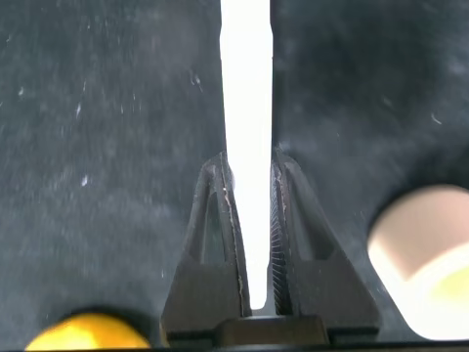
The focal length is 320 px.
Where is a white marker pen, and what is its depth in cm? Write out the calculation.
Position in the image: (245, 116)
Edges: (227, 154), (270, 154)
Span in pixels = 270 - 227 = 43 px
Real span ≈ 1.4 cm
Depth = focal length · real span / span in pixels = 320 · 1.4 / 43 = 10.4 cm
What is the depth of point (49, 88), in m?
0.108
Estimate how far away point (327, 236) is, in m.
0.085
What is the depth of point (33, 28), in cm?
9.8
